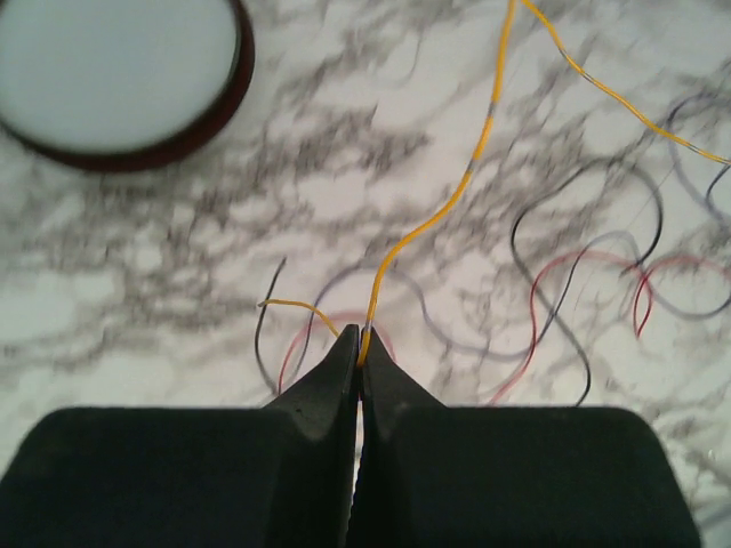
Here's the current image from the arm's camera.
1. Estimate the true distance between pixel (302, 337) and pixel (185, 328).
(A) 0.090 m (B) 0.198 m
(A)
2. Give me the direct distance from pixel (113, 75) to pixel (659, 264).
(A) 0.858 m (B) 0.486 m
(B)
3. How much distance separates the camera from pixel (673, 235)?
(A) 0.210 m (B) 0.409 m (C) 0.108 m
(B)
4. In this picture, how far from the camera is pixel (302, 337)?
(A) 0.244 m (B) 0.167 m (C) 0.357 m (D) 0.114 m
(C)
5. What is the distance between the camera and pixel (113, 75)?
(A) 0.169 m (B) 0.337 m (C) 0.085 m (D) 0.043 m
(B)
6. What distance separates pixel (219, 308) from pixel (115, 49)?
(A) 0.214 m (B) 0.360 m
(A)
